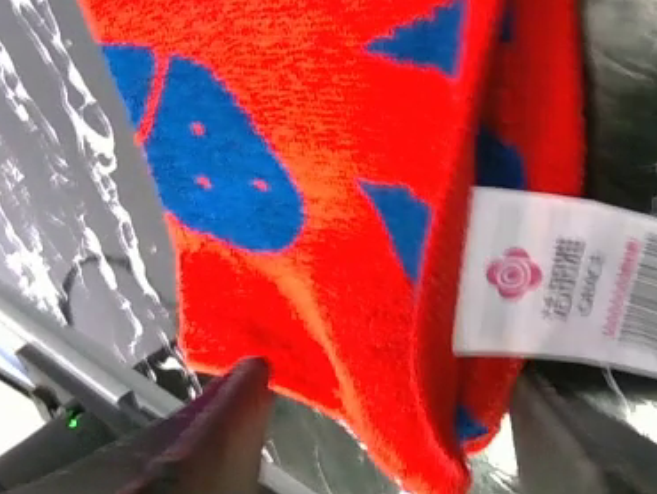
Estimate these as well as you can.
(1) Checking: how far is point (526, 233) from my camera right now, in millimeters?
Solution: Approximately 113 mm.
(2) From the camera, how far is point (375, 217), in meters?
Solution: Approximately 0.140 m.
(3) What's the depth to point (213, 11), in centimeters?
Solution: Approximately 14.4 cm.
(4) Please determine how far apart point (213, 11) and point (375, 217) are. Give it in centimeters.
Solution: Approximately 5.2 cm.
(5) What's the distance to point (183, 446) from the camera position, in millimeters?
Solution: Approximately 95 mm.
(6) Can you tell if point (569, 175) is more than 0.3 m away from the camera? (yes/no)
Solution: No.
